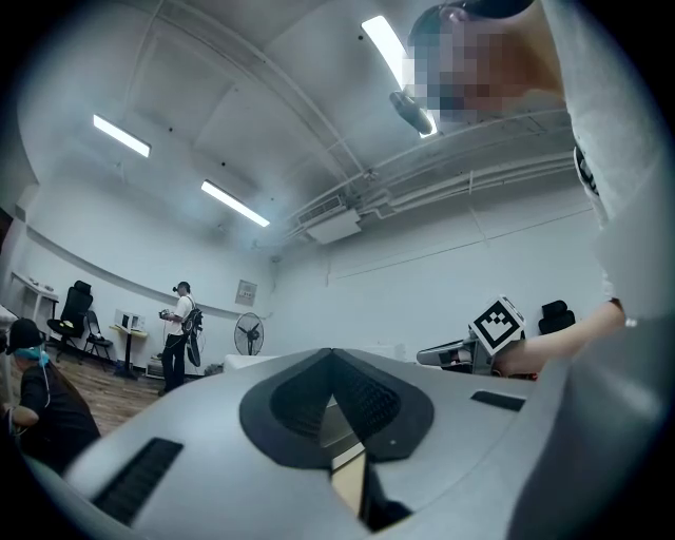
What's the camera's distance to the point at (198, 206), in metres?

Its depth is about 2.641 metres.

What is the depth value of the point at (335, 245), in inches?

I'd estimate 134.7 inches.

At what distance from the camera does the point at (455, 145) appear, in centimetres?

The depth is 179.9 centimetres.

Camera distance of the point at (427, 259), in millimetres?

2178 millimetres from the camera.

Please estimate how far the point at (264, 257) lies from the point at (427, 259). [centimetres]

They're about 395.4 centimetres apart.

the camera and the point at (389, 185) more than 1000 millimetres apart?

yes

